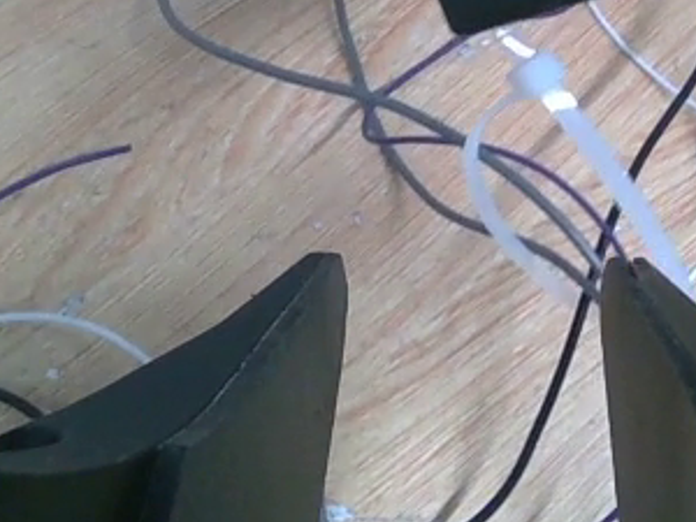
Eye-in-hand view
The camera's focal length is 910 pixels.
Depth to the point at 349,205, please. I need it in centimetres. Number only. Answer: 25.1
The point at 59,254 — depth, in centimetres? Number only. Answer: 23.8
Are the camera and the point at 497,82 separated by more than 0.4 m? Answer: No.
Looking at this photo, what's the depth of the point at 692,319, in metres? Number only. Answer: 0.107
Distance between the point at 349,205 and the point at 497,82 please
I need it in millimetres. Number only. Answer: 61
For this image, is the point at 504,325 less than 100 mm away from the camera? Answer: No.
